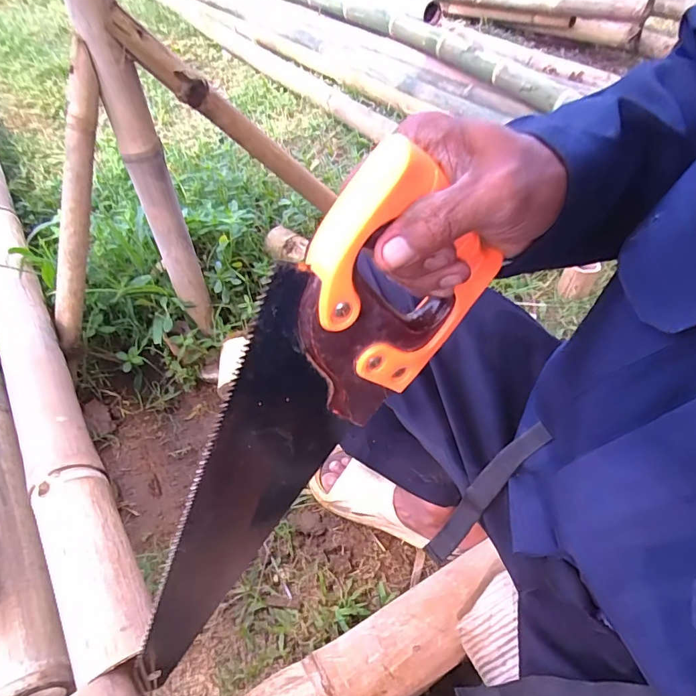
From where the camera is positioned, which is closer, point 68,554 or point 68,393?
point 68,554

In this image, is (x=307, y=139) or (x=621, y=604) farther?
(x=307, y=139)

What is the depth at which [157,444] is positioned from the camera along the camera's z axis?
0.753m

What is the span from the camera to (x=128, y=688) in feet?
1.158

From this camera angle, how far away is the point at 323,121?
1352 mm

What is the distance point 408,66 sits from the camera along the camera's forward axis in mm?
1434

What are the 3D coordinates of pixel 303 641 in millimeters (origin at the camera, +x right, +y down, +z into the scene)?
(-58, 377, 554)

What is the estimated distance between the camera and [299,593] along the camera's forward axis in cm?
59.9

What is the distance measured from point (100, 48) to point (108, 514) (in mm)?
543

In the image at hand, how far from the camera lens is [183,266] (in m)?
0.765

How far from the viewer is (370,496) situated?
24.65 inches

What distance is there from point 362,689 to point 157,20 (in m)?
2.594

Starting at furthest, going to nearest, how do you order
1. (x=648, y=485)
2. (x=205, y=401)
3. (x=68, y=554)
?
(x=205, y=401), (x=68, y=554), (x=648, y=485)

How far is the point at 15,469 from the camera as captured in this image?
57.8 centimetres

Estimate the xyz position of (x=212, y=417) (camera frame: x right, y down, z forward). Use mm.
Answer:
(-248, 128, 799)

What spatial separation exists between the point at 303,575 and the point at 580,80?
150.4cm

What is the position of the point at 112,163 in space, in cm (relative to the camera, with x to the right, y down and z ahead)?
(-61.5, -47.8, 115.6)

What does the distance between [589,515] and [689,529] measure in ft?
0.155

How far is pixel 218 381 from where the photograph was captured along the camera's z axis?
790mm

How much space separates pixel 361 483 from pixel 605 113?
509 millimetres

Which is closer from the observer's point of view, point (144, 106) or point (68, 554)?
point (68, 554)

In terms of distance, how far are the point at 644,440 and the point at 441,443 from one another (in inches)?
8.49

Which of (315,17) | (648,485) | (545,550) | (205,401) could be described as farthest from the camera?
(315,17)
